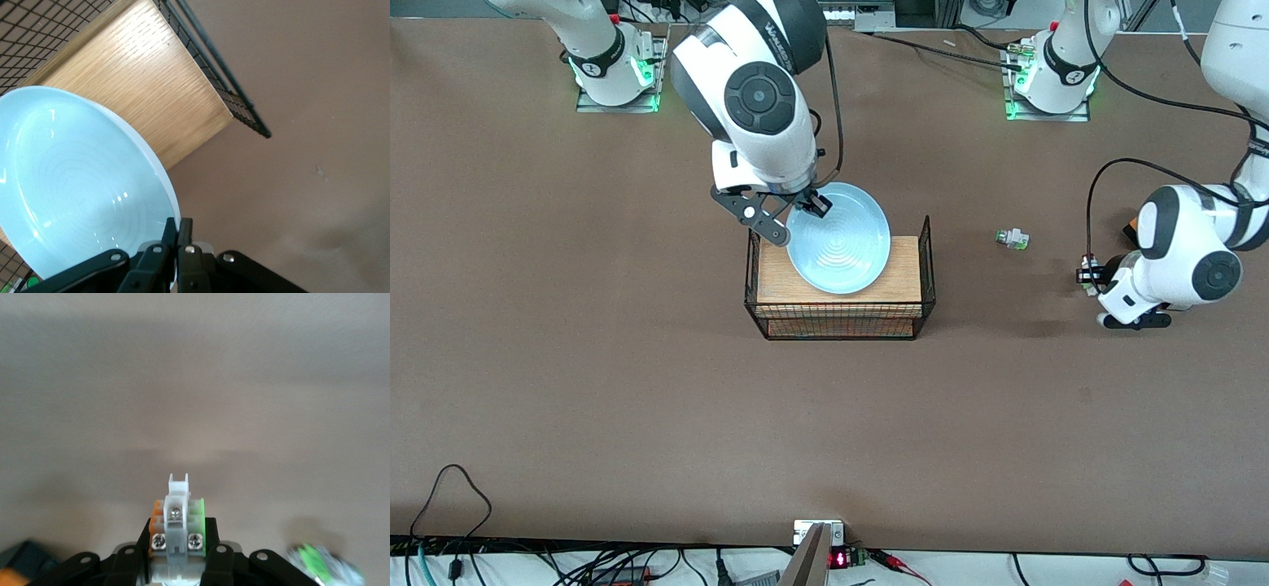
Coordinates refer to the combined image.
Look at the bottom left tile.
- From the camera's point of view, how much farther is the spot at pixel (338, 567) than the spot at pixel (337, 442)? [metres] Round it. Just the number.
= 0.04
- From the camera's point of view, how much farther is the spot at pixel (238, 528) than the spot at pixel (361, 342)? [metres] Round it. Just the number.
= 0.08
- From the camera's point of view, how much farther is the spot at pixel (297, 483) than the spot at pixel (283, 336)? [metres] Round it. Just the number.
= 0.06
- Where along the depth axis is the terminal block at (176, 522), counting from the camera? [metres] Round it. Just the number.
= 0.12
- What's the z-distance of the spot at pixel (231, 491) from the camera? [metres] Round it. Just the number.
= 0.20
